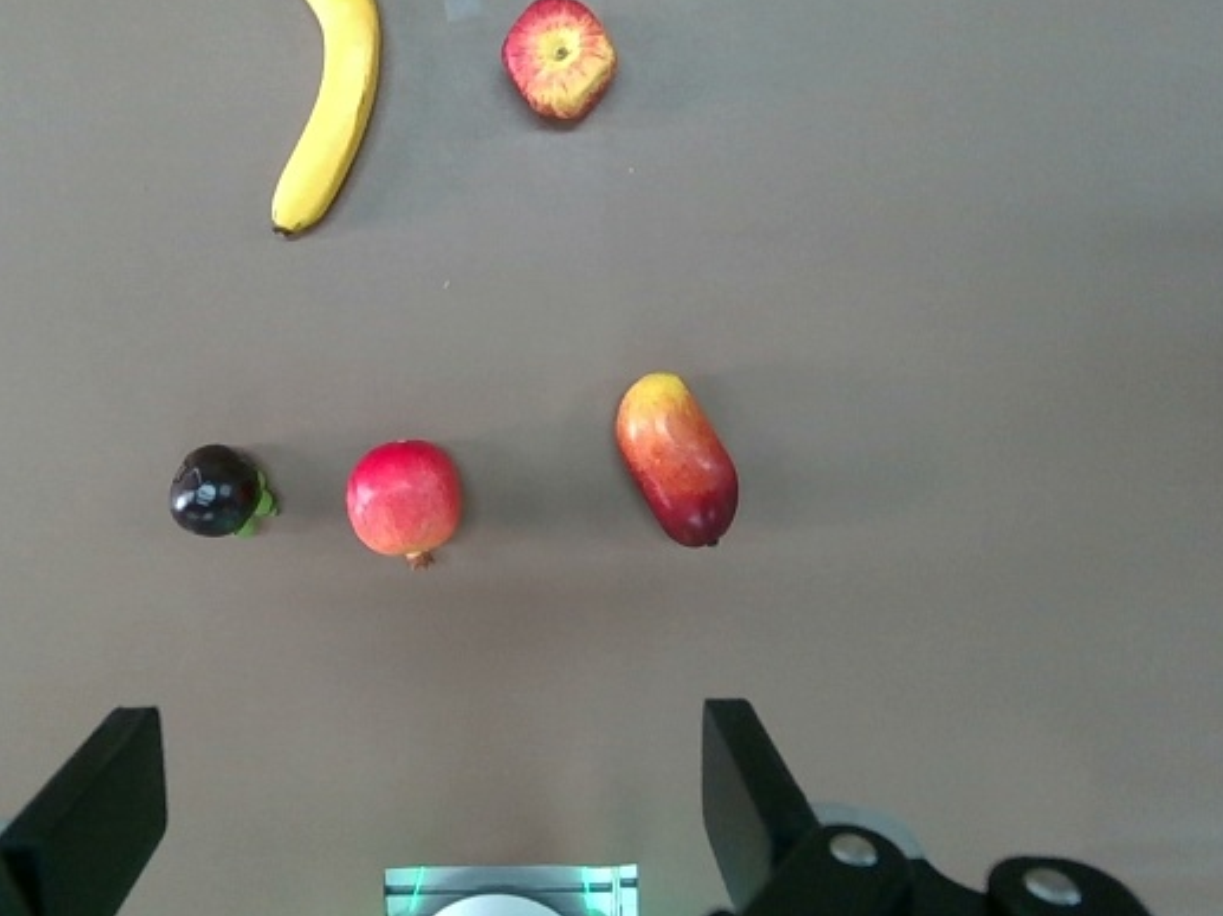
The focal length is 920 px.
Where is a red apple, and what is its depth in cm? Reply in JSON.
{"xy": [554, 53], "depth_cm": 55.3}
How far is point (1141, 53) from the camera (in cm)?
59.4
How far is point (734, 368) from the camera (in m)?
0.636
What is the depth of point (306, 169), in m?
0.602
